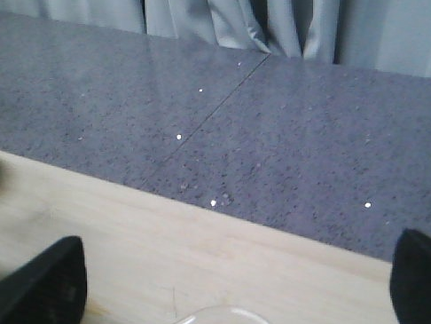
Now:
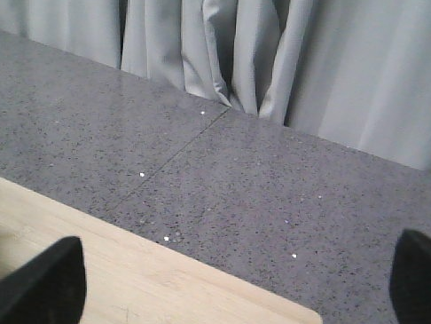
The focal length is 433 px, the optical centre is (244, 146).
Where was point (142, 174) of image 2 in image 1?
[179, 136]
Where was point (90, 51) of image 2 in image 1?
[112, 19]
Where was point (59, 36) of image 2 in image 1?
[79, 9]
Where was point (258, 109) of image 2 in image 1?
[302, 50]
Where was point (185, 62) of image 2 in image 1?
[213, 11]
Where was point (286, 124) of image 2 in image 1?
[336, 62]
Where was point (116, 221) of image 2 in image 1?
[155, 190]
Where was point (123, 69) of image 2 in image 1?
[149, 33]
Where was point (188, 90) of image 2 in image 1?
[221, 43]
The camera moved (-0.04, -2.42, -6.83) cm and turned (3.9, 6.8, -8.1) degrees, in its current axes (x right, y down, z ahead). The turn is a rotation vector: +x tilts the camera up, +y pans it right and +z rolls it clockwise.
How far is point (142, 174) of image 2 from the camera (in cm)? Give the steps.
Match in image 1: (179, 136)
Lens distortion: small
Corrected for the turn = (179, 136) rotated by (-3.9, -6.8, 8.1) degrees = (125, 153)
Parallax in y = 153 − 174 = -21 px
Pixels from centre = 153 − 146 = 7 px
Depth = (focal length × move down − pixels from centre × move ahead) ÷ parallax = (433 × (-2.42) − 7 × (-6.83)) ÷ (-21) = (-1047.86 − (-47.81)) ÷ (-21) = -1000.05 ÷ (-21) = 47.6 cm
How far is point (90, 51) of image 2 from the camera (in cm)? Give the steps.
Match in image 1: (112, 19)
Lens distortion: small
Corrected for the turn = (112, 19) rotated by (-3.9, -6.8, 8.1) degrees = (75, 25)
Parallax in y = 25 − 51 = -26 px
Pixels from centre = 25 − 146 = -121 px
Depth = (focal length × move down − pixels from centre × move ahead) ÷ parallax = (433 × (-2.42) − (-121) × (-6.83)) ÷ (-26) = (-1047.86 − 826.43) ÷ (-26) = -1874.29 ÷ (-26) = 72.1 cm
